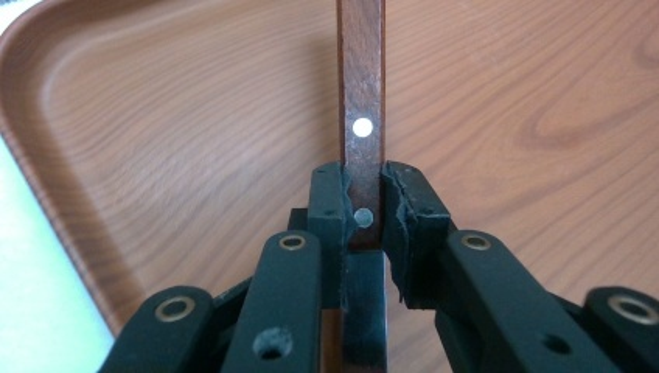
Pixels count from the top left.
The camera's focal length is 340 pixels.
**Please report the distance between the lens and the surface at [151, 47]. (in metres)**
0.120 m

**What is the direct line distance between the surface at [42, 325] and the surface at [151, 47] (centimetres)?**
9.5 cm

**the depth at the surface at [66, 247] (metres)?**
0.091 m

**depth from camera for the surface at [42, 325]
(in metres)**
0.097 m

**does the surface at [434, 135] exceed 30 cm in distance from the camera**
no

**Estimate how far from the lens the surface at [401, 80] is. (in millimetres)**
144 mm

